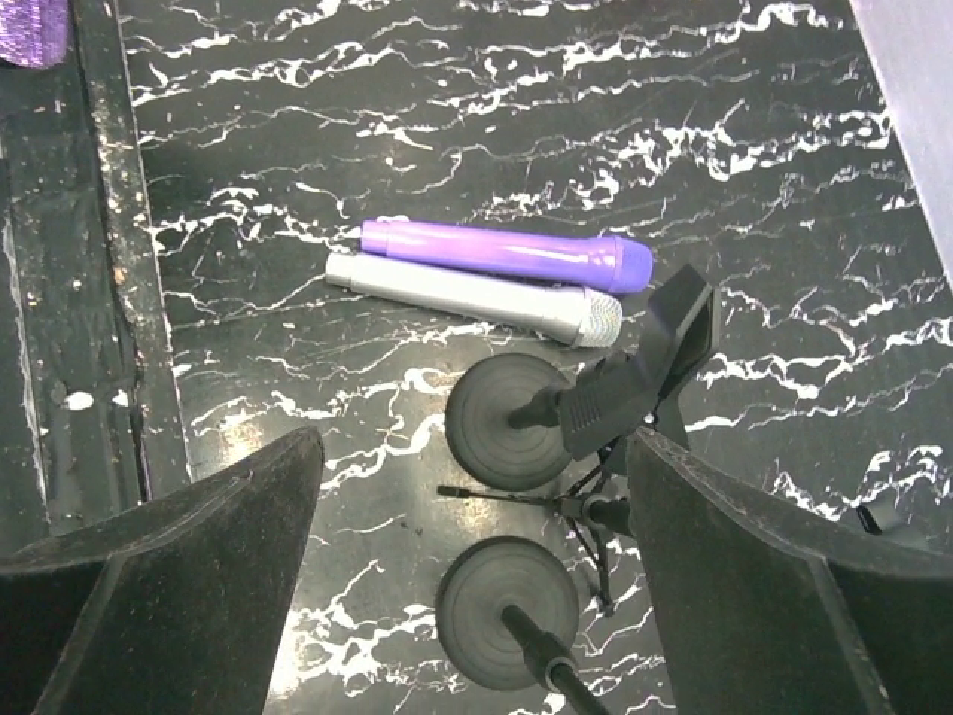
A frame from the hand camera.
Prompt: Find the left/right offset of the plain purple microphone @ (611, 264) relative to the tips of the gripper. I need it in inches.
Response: 4.2 in right

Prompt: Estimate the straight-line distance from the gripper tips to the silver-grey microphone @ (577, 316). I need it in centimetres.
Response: 31.7 cm

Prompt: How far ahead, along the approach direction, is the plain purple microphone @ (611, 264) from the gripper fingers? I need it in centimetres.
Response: 27.8 cm

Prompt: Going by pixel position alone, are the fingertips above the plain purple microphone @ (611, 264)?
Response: no

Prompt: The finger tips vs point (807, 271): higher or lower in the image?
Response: lower

